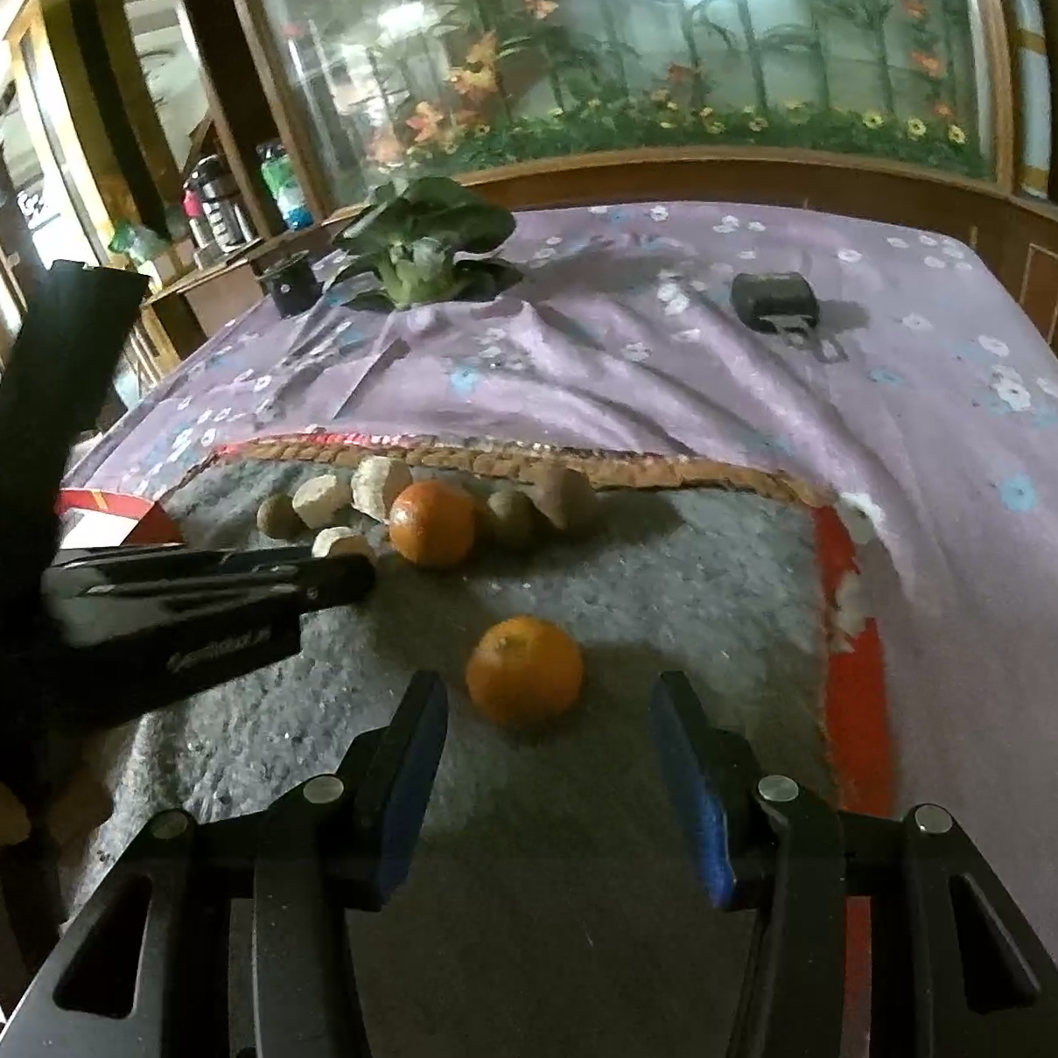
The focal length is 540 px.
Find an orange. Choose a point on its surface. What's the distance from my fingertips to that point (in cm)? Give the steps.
Where the fingertips would meet: pixel (546, 698), depth ≈ 12.9 cm
Orange: pixel (523, 668), depth ≈ 14.3 cm
Ahead = object depth - fingertip depth = 14.3 - 12.9 = 1.4 cm
Right of the fingertips ≈ -0.6 cm
Down from the fingertips ≈ -0.5 cm
Total distance = √(ahead² + right² + down²) = √(1.4² + (-0.6)² + (-0.5)²) = 1.6 cm
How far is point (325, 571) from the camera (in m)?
0.177
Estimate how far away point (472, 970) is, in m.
0.111
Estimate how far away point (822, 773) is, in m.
0.125
